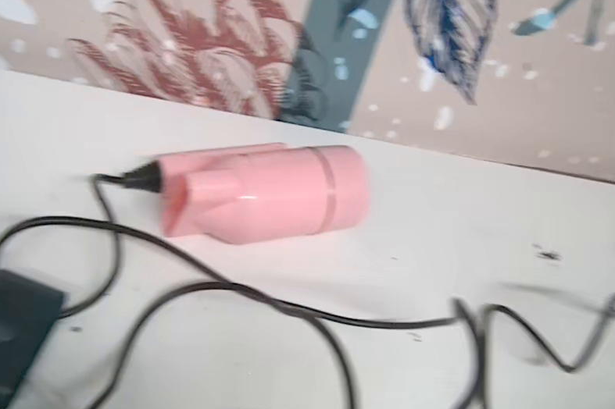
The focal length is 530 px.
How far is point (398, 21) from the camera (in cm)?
53.6
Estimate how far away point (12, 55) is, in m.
0.499
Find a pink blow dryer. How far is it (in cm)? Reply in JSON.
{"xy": [240, 193], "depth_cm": 37.2}
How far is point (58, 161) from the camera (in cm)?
42.4
